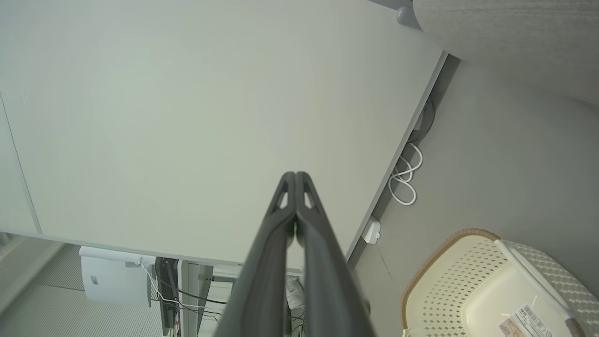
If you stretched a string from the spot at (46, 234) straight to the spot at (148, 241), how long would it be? Somewhere around 14.4 inches.
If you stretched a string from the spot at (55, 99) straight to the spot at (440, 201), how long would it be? Somewhere around 41.9 inches.
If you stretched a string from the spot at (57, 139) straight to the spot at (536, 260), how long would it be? Somewhere around 42.7 inches.
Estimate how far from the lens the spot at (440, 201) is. 24.3 inches.
